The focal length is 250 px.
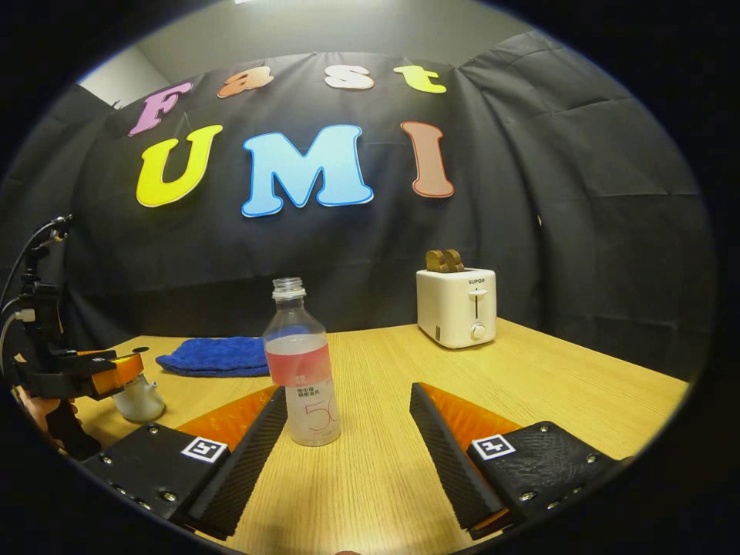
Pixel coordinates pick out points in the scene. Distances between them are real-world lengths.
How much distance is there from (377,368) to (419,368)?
0.07 metres

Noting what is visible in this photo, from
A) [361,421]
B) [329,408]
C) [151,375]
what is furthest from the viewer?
[151,375]

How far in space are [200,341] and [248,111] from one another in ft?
2.79

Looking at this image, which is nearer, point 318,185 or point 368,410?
point 368,410

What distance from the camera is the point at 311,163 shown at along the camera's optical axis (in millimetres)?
627

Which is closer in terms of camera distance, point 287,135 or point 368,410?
point 368,410

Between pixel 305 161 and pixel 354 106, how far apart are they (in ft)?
1.02

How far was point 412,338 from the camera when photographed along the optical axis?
0.55 meters

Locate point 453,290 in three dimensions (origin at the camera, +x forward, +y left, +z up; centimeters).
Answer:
(41.8, -14.9, -2.5)

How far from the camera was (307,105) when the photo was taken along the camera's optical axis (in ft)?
2.05

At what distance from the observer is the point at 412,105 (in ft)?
2.21

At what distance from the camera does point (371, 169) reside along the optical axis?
25.67 inches

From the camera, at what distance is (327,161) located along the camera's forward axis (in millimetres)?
634

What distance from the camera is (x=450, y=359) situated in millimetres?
398

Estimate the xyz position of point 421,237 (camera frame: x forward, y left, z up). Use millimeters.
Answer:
(679, -146, 127)

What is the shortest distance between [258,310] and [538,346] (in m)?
0.68

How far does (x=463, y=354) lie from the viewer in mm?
411

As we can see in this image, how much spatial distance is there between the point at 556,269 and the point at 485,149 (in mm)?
494

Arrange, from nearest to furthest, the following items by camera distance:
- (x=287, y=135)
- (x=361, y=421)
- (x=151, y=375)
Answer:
1. (x=361, y=421)
2. (x=151, y=375)
3. (x=287, y=135)

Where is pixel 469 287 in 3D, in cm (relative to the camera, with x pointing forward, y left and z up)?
(41.1, -17.6, -2.0)

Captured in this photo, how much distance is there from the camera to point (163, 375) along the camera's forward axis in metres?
0.32

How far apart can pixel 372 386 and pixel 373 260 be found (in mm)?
402

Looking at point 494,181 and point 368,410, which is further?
point 494,181
